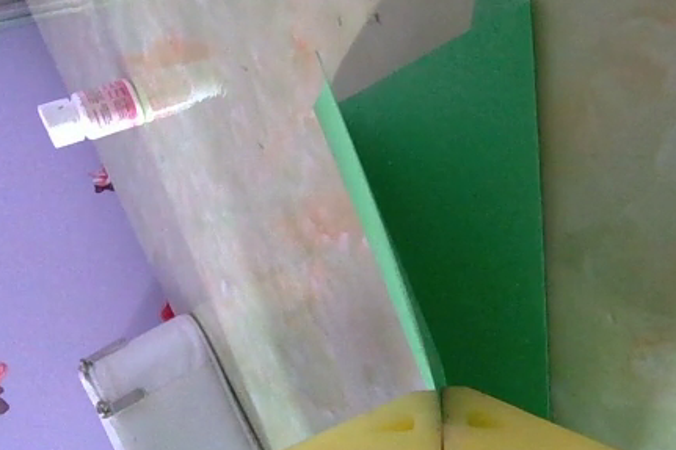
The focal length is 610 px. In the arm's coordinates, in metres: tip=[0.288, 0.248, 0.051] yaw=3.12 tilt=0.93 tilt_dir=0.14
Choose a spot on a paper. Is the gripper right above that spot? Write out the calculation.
Paper: at (455, 210)
Spot straight below the gripper: (605, 307)
Gap right in the image ≈ -0.025 m
Gap up in the image ≈ 0.014 m
Image right, in the arm's axes = (cos(yaw), sin(yaw)) = (cos(3.12), sin(3.12)) = (-1.000, 0.022)
Image up, in the arm's axes = (-sin(yaw), cos(yaw)) = (-0.022, -1.000)
Move = gap right × image right + gap up × image up = -0.025 × (-1.000, 0.022) + 0.014 × (-0.022, -1.000) = (0.025, -0.015) m
Target = tip + move = (0.288, 0.248) + (0.025, -0.015) = (0.313, 0.233) m
Length of the move = √(0.025² + (-0.015)²) = 0.029 m
Lined up (within 0.02 m)? 0.029 ≥ 0.02, so no
